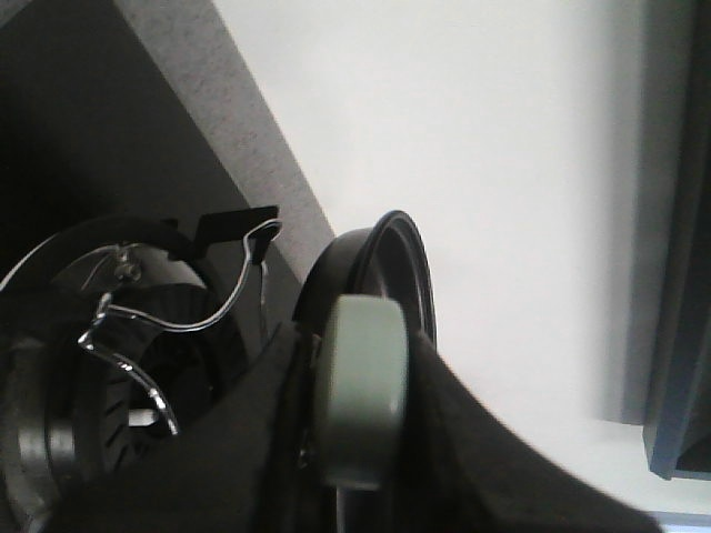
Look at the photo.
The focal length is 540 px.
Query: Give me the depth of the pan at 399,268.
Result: ~0.268 m
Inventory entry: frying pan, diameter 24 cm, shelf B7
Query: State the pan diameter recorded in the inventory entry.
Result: The recorded pan diameter is 24 cm.
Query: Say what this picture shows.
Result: A blurry pale green object sits in front of a round black item that looks like a pan, with dark and white surfaces around it.
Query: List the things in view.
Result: Pale green object, round black pan-like item, bent shiny wire, rounded dark shapes, speckled grey strip, white surface, dark grey panel
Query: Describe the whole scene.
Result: A blurry pale green object is in the foreground, in front of a round black item with a raised rim. To the left is a dark area with rounded dark shapes and a bent, shiny wire. A speckled grey strip separates the dark area from a large white surface, and a dark grey panel-like shape is on the right.
